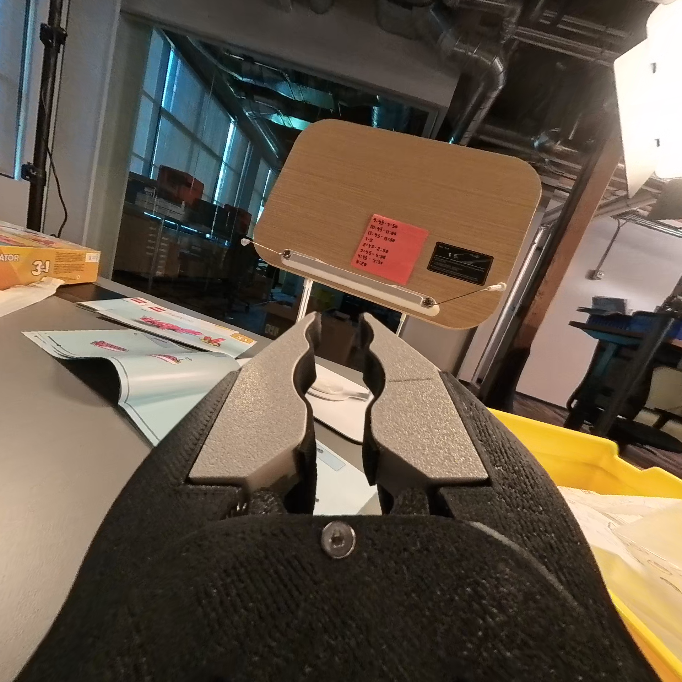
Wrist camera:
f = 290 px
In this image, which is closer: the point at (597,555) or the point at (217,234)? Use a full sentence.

Of the point at (597,555) and the point at (217,234), the camera is closer to the point at (597,555).

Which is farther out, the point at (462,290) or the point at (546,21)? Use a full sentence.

Of the two, the point at (462,290) and the point at (546,21), the farther is the point at (546,21).

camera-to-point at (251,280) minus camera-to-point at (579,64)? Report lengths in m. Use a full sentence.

The distance from the camera to the point at (251,280) minus the distance to the point at (579,64) comes out to 1.65 meters.

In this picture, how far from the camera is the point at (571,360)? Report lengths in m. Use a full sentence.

The z-distance from the camera to the point at (571,360) is 4.35 meters.

